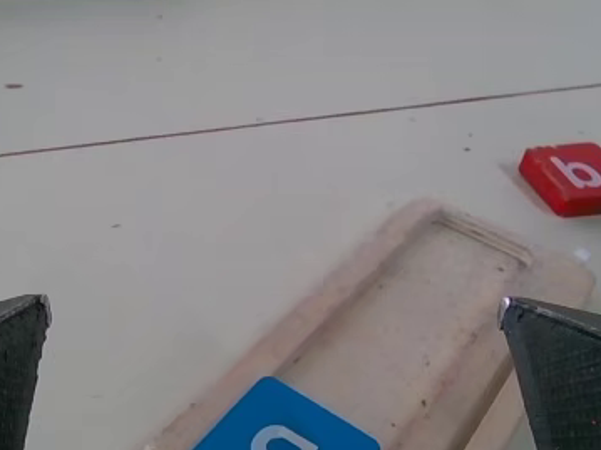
(1) Depth to the spot at pixel 585,432, please. Reply in plain English.
Solution: Looks like 0.082 m.
(2) Give me the range from the camera to the spot at pixel 151,24. Reply in plain English.
Solution: It's about 0.290 m away.
(3) Can you tell how far the spot at pixel 133,268 is from the camera? Reply in plain English.
Solution: About 0.163 m.
(4) What distance is the spot at pixel 293,111 from the camera at? Reply in plain English.
Solution: 0.244 m, roughly.
(5) distance from camera to the spot at pixel 426,335? Reply in plain English.
Solution: Depth: 0.163 m.
(6) From the camera's point of view, is the spot at pixel 484,251 or the spot at pixel 305,132 farther away? Reply in plain English.
Solution: The spot at pixel 305,132 sits farther back.
(7) What's the straight distance from the spot at pixel 305,132 over to the spot at pixel 484,251? Reply in plain English.
Solution: About 0.074 m apart.
